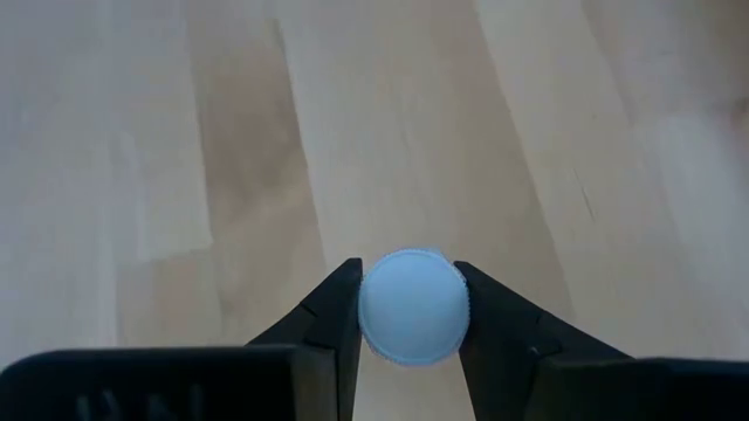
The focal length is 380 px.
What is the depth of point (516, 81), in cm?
16.8
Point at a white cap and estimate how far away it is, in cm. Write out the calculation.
Position in the image: (414, 311)
Edge pixels: (413, 249), (413, 365)
Apparent size = 365 − 249 = 116 px
Physical size ≈ 2.6 cm
Depth = focal length × physical size / apparent size = 380 × 2.6 / 116 = 8.5 cm
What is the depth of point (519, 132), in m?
0.16
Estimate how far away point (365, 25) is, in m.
0.18
